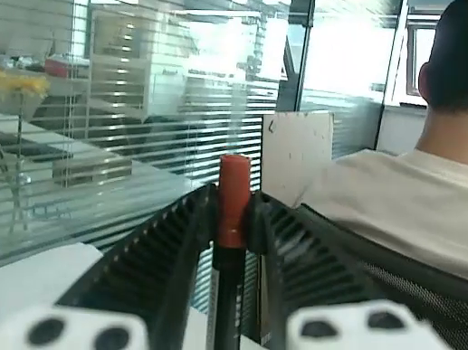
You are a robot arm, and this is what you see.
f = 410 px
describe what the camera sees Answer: A gripper holds a dark, pen-like object with a red end upright, with a person seen from behind at right and a glass partition with blinds in the background.
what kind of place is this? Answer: It looks like an office with glass partitions and blinds.
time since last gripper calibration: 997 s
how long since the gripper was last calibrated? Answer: 997 s
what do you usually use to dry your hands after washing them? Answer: A towel
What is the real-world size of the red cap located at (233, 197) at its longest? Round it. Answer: 3 centimeters.
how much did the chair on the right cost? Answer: I can't tell the chair's price from a photo.
